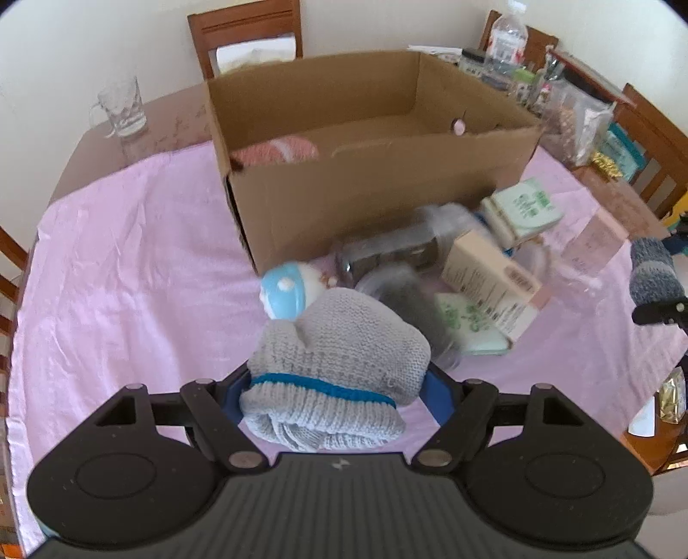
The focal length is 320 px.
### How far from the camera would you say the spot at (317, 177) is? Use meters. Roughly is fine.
Its depth is about 0.19 meters.

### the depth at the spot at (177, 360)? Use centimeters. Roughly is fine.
That's 22 centimeters.

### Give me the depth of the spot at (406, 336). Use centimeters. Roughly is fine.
12 centimeters from the camera.

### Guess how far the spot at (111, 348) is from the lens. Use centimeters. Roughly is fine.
It's 22 centimeters away.

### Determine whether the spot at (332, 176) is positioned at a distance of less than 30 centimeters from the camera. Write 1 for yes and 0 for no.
1

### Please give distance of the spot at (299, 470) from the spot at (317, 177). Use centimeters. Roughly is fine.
Estimated: 17 centimeters.

